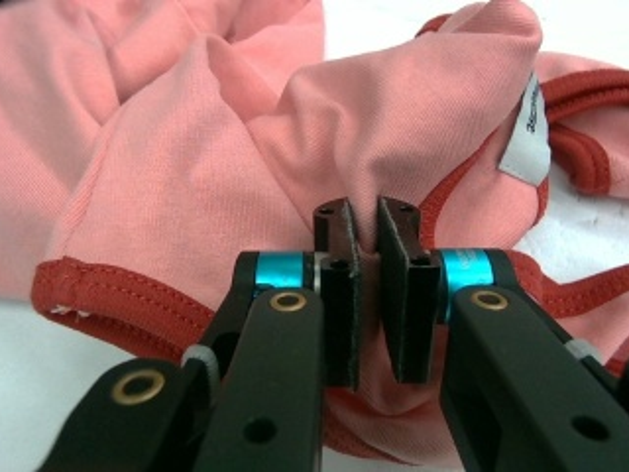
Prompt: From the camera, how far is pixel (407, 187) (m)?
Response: 0.115

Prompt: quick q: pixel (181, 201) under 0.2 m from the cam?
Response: yes

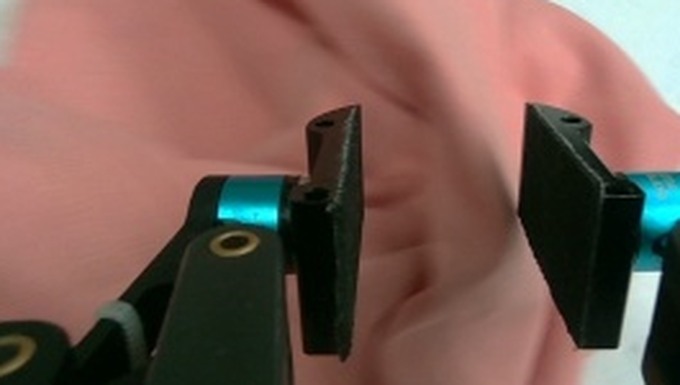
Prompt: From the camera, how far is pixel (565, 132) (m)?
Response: 0.090

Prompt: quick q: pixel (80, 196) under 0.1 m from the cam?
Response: no

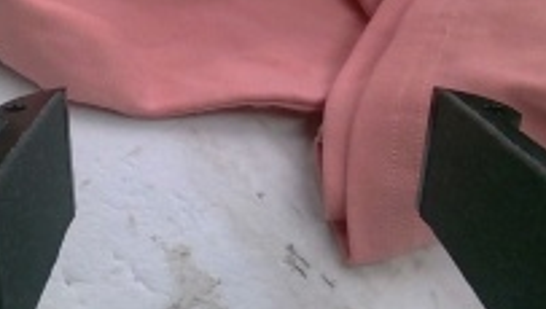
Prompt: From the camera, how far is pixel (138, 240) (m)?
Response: 0.145

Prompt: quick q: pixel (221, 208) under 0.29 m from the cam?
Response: yes

